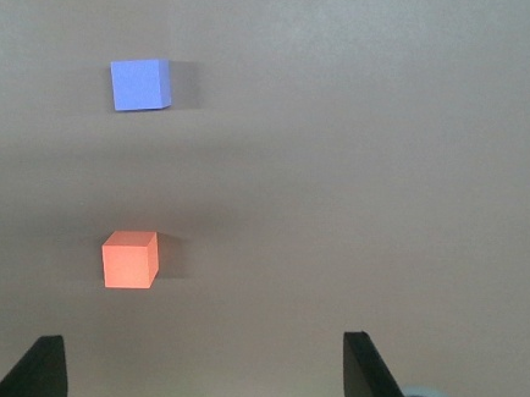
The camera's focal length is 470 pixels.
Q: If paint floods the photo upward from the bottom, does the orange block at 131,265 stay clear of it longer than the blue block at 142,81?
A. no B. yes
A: A
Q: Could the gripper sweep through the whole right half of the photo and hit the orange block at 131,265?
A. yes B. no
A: B
